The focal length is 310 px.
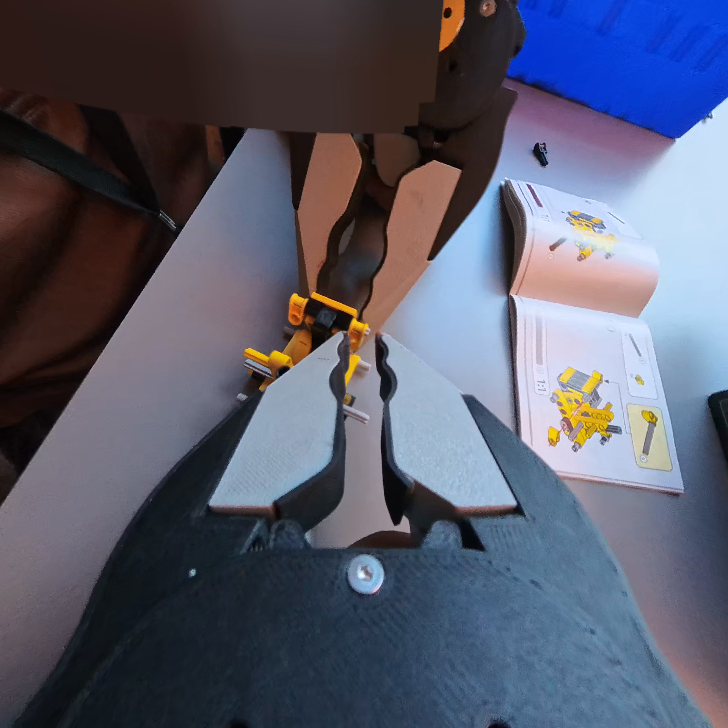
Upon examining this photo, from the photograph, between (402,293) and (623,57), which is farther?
(623,57)

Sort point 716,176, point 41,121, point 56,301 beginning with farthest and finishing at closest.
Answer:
point 716,176, point 56,301, point 41,121

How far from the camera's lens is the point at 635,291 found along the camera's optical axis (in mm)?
218

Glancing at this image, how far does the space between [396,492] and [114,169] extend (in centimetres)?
26.1

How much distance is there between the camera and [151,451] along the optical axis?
15.3 cm

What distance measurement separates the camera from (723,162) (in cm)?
32.3

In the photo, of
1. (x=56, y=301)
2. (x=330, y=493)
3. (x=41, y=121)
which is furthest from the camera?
(x=56, y=301)

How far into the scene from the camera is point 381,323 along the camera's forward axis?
0.17 meters

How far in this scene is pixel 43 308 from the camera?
0.649 feet

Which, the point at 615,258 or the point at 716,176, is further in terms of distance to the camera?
the point at 716,176

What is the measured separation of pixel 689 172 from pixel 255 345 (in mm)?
451

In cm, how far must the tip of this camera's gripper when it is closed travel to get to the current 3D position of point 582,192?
27.0

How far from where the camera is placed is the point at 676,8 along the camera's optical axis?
24.8 cm

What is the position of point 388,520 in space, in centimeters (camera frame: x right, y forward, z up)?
(1.3, 15.6, -8.0)

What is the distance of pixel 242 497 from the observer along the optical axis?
0.215 feet

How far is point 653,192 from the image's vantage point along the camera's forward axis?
28.8cm

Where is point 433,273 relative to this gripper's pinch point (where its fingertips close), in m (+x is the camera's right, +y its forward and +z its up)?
(0.051, 0.067, 0.051)

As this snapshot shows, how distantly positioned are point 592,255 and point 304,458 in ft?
0.80

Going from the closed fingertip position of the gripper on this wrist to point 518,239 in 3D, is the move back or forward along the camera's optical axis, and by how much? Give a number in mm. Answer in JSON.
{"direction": "forward", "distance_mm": 66}

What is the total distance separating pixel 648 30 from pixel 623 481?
1.241 ft

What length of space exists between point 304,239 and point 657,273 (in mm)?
245

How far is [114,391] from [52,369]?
5.54 inches

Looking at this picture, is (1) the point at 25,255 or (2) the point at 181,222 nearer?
(1) the point at 25,255

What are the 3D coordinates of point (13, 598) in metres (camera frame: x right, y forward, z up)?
(-0.145, 0.126, -0.097)

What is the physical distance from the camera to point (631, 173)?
0.29 metres

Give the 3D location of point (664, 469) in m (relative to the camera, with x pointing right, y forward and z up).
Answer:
(0.182, 0.185, -0.064)

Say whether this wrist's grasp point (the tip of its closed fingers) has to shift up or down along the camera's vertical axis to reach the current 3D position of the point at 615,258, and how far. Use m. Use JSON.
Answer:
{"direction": "up", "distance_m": 0.060}
